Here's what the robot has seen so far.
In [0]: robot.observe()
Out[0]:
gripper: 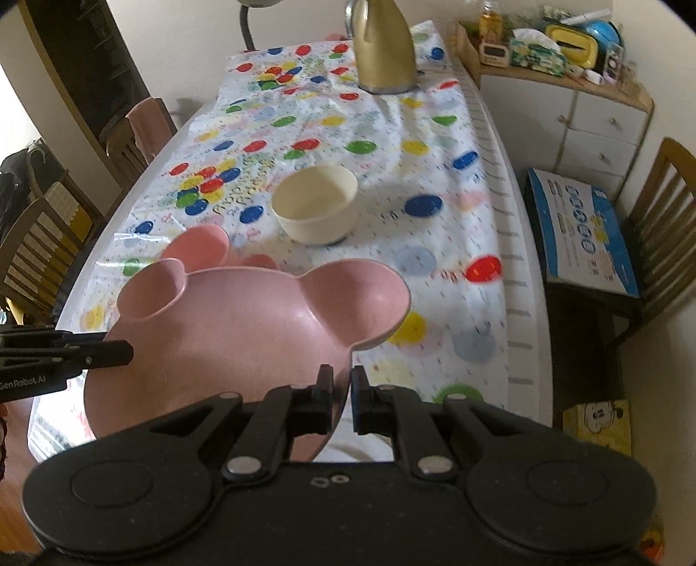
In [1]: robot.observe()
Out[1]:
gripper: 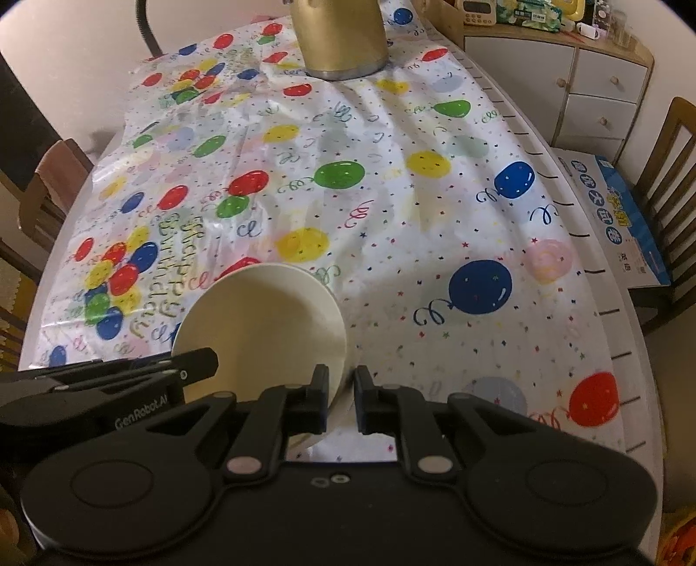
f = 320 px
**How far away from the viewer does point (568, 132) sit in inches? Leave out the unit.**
24.3

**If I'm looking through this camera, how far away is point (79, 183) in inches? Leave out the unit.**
31.0

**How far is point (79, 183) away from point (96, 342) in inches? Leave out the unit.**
36.0

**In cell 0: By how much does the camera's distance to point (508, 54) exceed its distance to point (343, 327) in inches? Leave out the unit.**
16.0

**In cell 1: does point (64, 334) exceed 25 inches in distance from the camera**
No

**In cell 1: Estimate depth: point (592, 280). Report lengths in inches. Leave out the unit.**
8.3

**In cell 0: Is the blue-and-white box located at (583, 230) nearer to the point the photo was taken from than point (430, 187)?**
No

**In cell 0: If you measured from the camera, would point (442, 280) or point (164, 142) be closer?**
point (442, 280)

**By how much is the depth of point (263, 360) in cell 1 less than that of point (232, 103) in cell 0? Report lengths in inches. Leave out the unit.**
21.5

